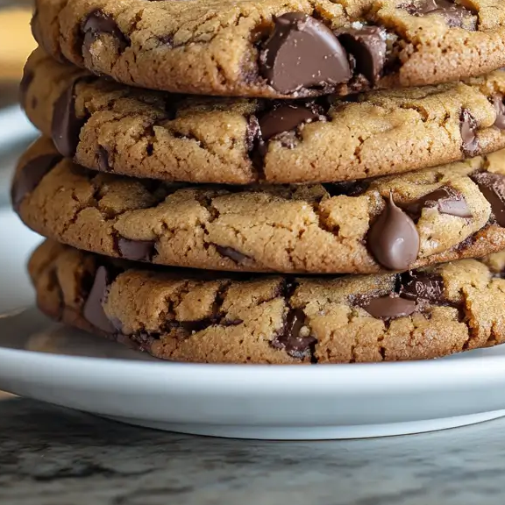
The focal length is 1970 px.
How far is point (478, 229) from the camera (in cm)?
29.2
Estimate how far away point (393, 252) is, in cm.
28.1
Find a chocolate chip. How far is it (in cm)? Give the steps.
Location: (302, 55)
Endpoints: (263, 44), (350, 69)
Size in pixels = √((350 - 263)² + (69 - 44)²) = 91 px
Actual size ≈ 1.3 cm
Depth = focal length × actual size / size in pixels = 1970 × 1.3 / 91 = 28.1 cm
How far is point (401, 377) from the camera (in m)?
0.26
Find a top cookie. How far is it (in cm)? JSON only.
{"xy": [307, 4], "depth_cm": 28.8}
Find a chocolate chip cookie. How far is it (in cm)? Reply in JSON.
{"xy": [308, 213], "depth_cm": 28.5}
